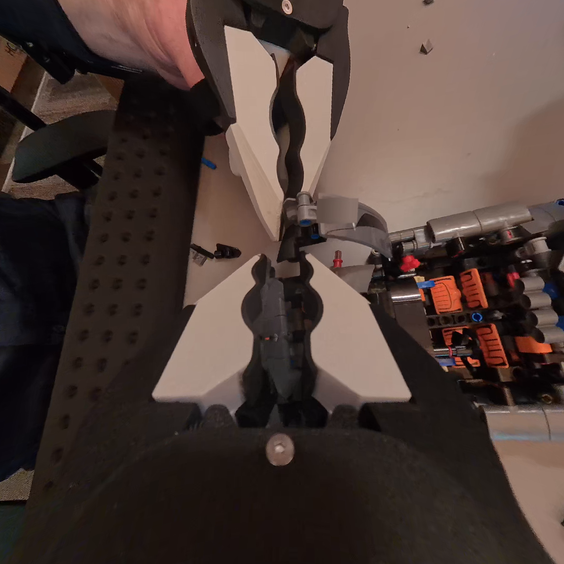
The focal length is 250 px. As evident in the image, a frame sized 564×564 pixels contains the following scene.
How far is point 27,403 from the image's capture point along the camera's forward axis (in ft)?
0.839

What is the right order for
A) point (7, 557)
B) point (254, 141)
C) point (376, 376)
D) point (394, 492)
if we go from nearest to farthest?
point (394, 492) → point (376, 376) → point (254, 141) → point (7, 557)

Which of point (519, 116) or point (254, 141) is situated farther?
point (519, 116)

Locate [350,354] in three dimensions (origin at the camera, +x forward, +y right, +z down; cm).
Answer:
(7.5, 2.1, 2.2)

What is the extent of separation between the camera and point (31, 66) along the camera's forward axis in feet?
5.063

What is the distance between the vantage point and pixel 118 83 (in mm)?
544

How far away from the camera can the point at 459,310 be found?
156 mm

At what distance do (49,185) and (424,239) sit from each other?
1830 mm

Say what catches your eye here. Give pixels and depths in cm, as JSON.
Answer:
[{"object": "black perforated mat", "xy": [133, 240], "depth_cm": 21.6}]

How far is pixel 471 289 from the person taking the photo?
14.8 centimetres

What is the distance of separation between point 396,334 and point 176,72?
0.747 ft

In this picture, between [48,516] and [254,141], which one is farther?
[254,141]

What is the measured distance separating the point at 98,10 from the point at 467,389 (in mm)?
355

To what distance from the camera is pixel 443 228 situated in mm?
144

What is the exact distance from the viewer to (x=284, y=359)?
0.475 ft

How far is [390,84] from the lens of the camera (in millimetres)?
228

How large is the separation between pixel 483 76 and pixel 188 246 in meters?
0.300

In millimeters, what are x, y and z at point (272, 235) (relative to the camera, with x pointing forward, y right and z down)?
(149, -6, -28)
